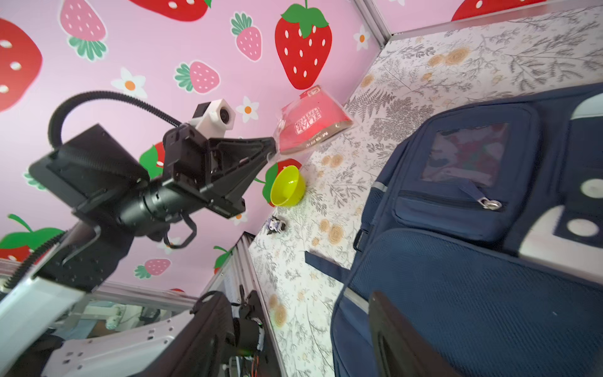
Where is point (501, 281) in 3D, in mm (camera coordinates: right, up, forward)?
(166, -75, 171)

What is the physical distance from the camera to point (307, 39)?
0.574m

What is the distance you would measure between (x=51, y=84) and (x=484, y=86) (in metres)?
0.799

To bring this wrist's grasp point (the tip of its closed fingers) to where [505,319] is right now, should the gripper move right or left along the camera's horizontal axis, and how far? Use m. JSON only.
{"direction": "right", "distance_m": 0.158}

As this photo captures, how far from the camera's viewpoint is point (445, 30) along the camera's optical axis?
47.4 centimetres

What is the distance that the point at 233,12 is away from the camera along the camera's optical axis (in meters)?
0.488

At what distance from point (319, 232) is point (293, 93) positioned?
0.379m

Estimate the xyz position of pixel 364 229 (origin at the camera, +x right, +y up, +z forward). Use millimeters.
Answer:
(104, -68, 329)

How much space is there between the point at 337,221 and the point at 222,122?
29.0 centimetres

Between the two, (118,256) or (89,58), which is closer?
(118,256)

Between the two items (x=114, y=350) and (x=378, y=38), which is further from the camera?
(x=378, y=38)

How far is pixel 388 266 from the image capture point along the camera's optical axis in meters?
0.237

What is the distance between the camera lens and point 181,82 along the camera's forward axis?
1.630 feet

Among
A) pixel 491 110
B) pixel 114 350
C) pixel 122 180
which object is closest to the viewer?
pixel 122 180

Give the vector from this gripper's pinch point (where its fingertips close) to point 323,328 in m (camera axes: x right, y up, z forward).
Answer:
(0.045, -0.188, 0.277)

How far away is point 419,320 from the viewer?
0.193 meters

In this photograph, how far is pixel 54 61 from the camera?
0.404 meters

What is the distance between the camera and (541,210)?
19.0 centimetres

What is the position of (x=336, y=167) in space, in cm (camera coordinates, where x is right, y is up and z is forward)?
(9.6, 3.7, 52.7)

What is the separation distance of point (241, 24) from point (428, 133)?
472 millimetres

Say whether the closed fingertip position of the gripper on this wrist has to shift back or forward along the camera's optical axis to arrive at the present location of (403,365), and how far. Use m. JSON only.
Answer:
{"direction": "back", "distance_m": 0.029}

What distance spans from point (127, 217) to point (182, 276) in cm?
55.1

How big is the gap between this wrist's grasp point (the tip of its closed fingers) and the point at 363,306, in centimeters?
16.2

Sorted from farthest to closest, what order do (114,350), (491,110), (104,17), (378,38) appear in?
(378,38)
(104,17)
(114,350)
(491,110)

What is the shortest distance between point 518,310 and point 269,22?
2.087 feet

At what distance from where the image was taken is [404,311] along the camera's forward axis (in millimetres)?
204

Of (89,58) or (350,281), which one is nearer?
(350,281)
